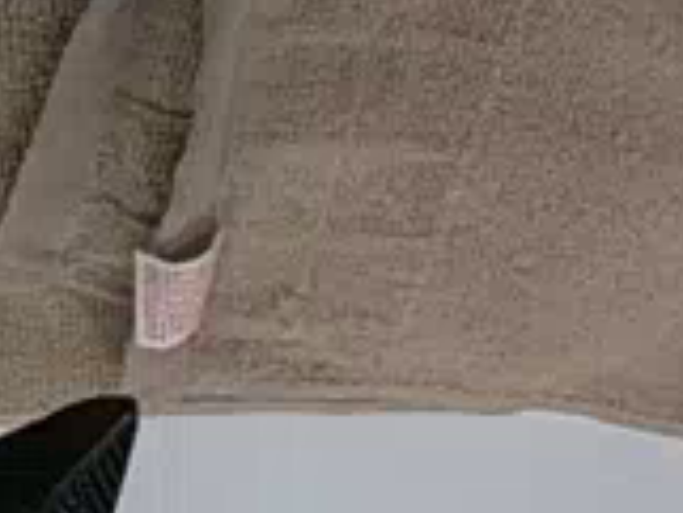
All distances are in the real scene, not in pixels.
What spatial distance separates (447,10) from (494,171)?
0.160 ft

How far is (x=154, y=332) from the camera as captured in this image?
23.7 cm

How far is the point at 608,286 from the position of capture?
0.255 m

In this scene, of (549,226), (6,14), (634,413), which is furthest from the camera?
(634,413)

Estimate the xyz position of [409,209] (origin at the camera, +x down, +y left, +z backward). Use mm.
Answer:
(-12, -18, -232)

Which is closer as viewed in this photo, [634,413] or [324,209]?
[324,209]

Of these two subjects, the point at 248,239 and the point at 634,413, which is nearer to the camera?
the point at 248,239

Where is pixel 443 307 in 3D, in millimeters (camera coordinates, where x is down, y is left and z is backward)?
(14, -29, -257)

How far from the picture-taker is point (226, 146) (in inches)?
8.18

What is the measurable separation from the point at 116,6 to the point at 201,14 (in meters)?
0.017

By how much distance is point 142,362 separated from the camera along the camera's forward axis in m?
0.258

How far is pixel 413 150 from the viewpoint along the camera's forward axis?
21.8cm

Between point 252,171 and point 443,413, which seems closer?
point 252,171

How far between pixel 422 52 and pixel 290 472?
0.181 metres

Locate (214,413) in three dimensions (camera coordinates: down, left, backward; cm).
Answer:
(4.4, 3.5, -27.9)

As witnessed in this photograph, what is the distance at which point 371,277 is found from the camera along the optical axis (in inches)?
9.74

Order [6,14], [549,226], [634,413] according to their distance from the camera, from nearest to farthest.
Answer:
1. [6,14]
2. [549,226]
3. [634,413]

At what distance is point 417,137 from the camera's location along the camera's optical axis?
216 mm

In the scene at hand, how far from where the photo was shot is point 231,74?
195mm

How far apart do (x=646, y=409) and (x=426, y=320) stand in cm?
9.1

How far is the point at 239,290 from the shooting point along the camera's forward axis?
24.4 centimetres

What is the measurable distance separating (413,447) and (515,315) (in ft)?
0.293
